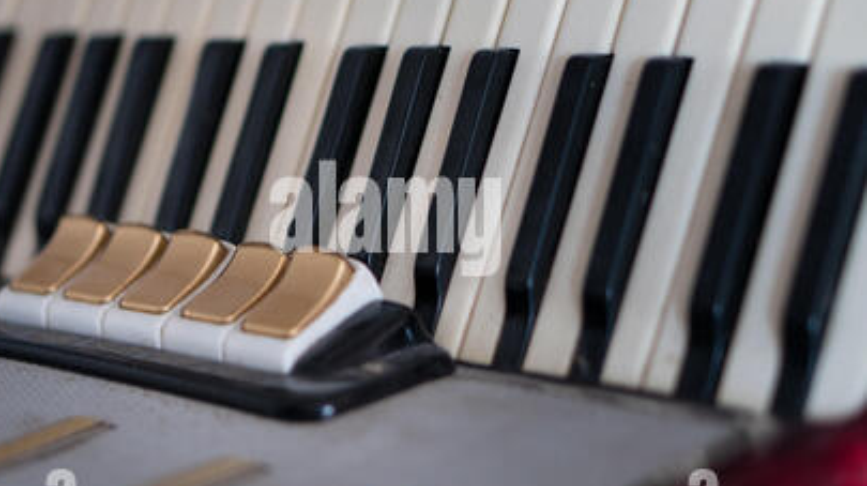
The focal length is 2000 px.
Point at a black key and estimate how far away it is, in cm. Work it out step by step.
Location: (737, 223)
Endpoints: (690, 399), (784, 65)
Apparent size = √((784 - 690)² + (399 - 65)²) = 347 px
True size ≈ 7.2 cm
Distance from the camera = focal length · true size / apparent size = 2000 · 7.2 / 347 = 41.5 cm
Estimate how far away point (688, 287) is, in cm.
42.0
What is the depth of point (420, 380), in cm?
42.9
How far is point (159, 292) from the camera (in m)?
0.455
